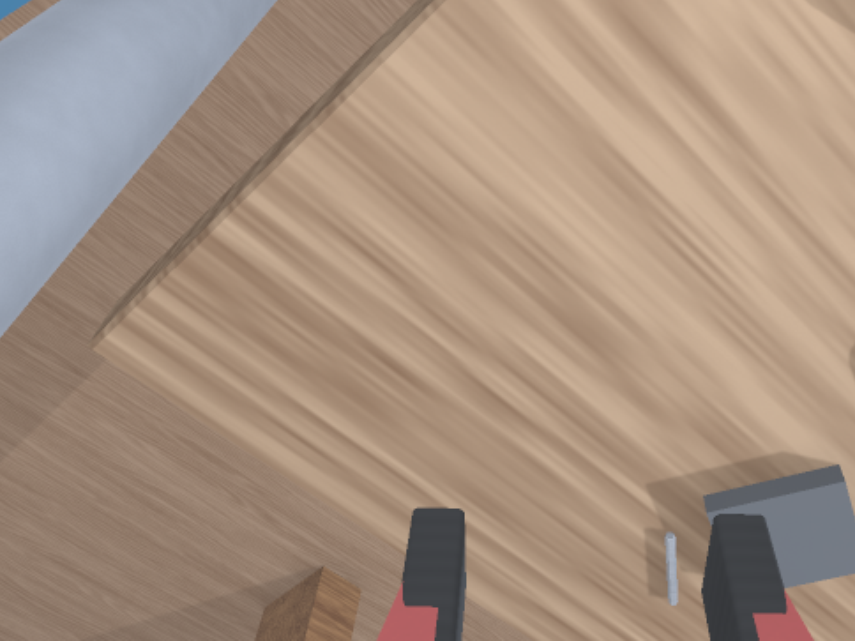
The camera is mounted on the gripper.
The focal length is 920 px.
Query: displacement to the driver bit at [672, 569], fingertip origin, gripper axes
A) left: 4.4 cm, down: 17.4 cm, forward: 14.2 cm B) left: 4.4 cm, up: 17.4 cm, forward: 14.2 cm C) right: 4.4 cm, up: 17.4 cm, forward: 14.2 cm D) right: 4.4 cm, down: 17.4 cm, forward: 14.2 cm
Result: D) right: 4.4 cm, down: 17.4 cm, forward: 14.2 cm
Query: What's the sideways correction so the jaws line up with the tile at [802, 523]?
A) left: 8.7 cm B) right: 8.7 cm
Result: B) right: 8.7 cm
Query: Determine the left-right offset of point [601, 371] from the fingertips.
Result: right: 1.4 cm
Query: how far ahead of the gripper tips is the tile at [802, 523] along its axis
A) 13.6 cm B) 24.6 cm C) 44.2 cm
Result: A) 13.6 cm
Query: how far is point [0, 66] in front of gripper along the direction its pointing
A) 29.9 cm B) 15.2 cm
Result: A) 29.9 cm
Query: How much reach is still needed along the approach axis to get level with point [601, 371]?
A) 14.3 cm B) 6.7 cm
Result: A) 14.3 cm
Query: For point [0, 66], what's the left/right correction for the gripper?
A) right: 24.9 cm B) left: 24.9 cm
Result: B) left: 24.9 cm
